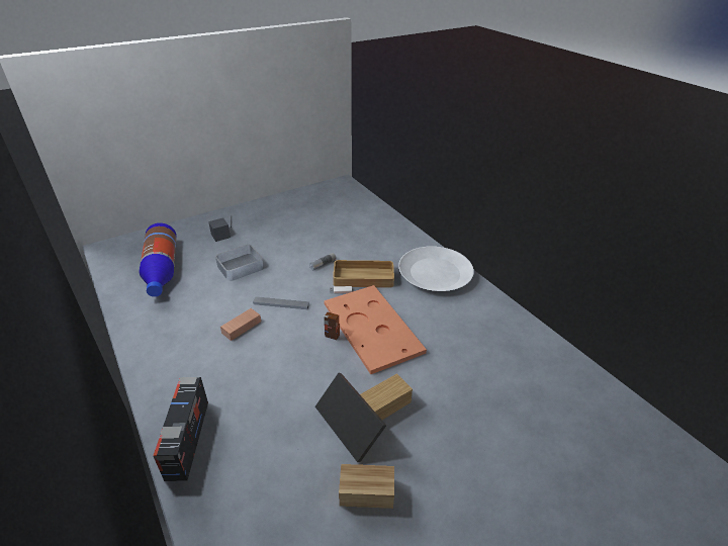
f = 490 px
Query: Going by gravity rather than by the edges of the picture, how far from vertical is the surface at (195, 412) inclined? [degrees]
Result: 2
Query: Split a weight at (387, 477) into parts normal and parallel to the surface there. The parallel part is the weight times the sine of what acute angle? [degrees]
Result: 0
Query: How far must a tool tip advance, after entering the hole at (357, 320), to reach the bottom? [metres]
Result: 0.005
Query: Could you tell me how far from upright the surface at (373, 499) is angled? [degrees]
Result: 1
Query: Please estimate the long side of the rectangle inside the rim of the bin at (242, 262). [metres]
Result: 0.083
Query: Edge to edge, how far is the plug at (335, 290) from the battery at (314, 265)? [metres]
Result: 0.075
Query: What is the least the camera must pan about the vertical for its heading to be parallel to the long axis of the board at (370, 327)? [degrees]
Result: 27
